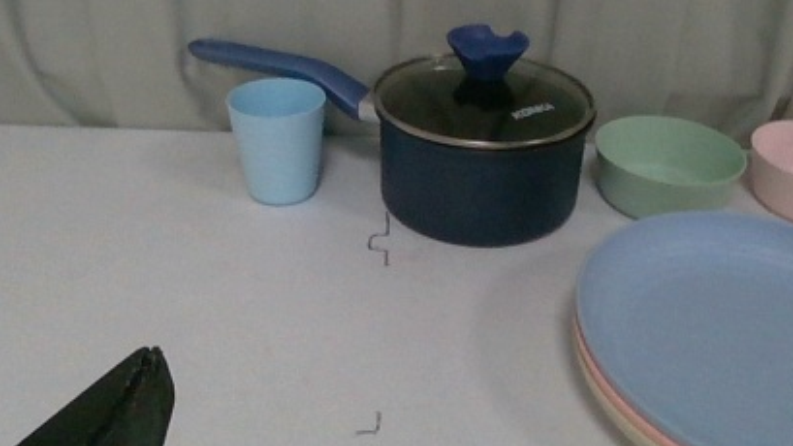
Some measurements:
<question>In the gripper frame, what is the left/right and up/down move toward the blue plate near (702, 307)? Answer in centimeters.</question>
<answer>18.8 right, then 24.3 down</answer>
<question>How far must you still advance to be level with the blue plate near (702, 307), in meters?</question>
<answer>0.317</answer>
